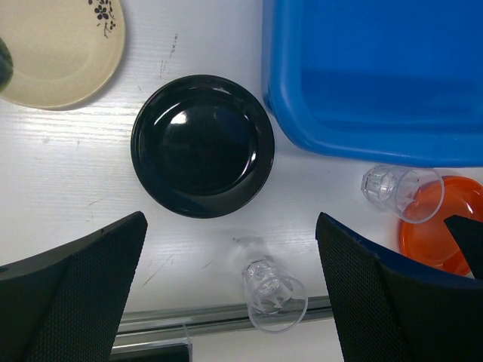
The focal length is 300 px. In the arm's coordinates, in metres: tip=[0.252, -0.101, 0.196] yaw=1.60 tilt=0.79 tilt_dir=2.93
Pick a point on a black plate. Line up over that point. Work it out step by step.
Black plate: at (204, 145)
Going straight down, the gripper lands at: (197, 179)
Error right in the image ≈ 0.007 m
Error up in the image ≈ 0.037 m
Image right, in the arm's axes = (cos(yaw), sin(yaw)) = (cos(1.60), sin(1.60)) = (-0.029, 1.000)
Image up, in the arm's axes = (-sin(yaw), cos(yaw)) = (-1.000, -0.029)
Move = error right * image right + error up * image up = 0.007 * (-0.029, 1.000) + 0.037 * (-1.000, -0.029) = (-0.037, 0.006) m
New position = tip + move = (0.252, -0.101) + (-0.037, 0.006) = (0.215, -0.095) m
Length of the move = sqrt((-0.037)^2 + 0.006^2) = 0.037 m
Lined up already (within 0.02 m)? 0.037 >= 0.02, so no
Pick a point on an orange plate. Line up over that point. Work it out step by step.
Orange plate: at (428, 243)
Going straight down, the gripper lands at: (197, 179)
Error right in the image ≈ 0.316 m
Error up in the image ≈ -0.096 m
Image right, in the arm's axes = (cos(yaw), sin(yaw)) = (cos(1.60), sin(1.60)) = (-0.029, 1.000)
Image up, in the arm's axes = (-sin(yaw), cos(yaw)) = (-1.000, -0.029)
Move = error right * image right + error up * image up = 0.316 * (-0.029, 1.000) + (-0.096) * (-1.000, -0.029) = (0.087, 0.319) m
New position = tip + move = (0.252, -0.101) + (0.087, 0.319) = (0.339, 0.218) m
Length of the move = sqrt(0.087^2 + 0.319^2) = 0.331 m
Lined up already (within 0.02 m)? 0.331 >= 0.02, so no
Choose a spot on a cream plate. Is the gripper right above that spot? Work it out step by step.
Cream plate: at (63, 45)
Going straight down, the gripper lands at: (197, 179)
Error right in the image ≈ -0.126 m
Error up in the image ≈ 0.131 m
Image right, in the arm's axes = (cos(yaw), sin(yaw)) = (cos(1.60), sin(1.60)) = (-0.029, 1.000)
Image up, in the arm's axes = (-sin(yaw), cos(yaw)) = (-1.000, -0.029)
Move = error right * image right + error up * image up = -0.126 * (-0.029, 1.000) + 0.131 * (-1.000, -0.029) = (-0.127, -0.130) m
New position = tip + move = (0.252, -0.101) + (-0.127, -0.130) = (0.125, -0.231) m
Length of the move = sqrt((-0.127)^2 + (-0.130)^2) = 0.182 m
Lined up (within 0.02 m)? 0.182 >= 0.02, so no
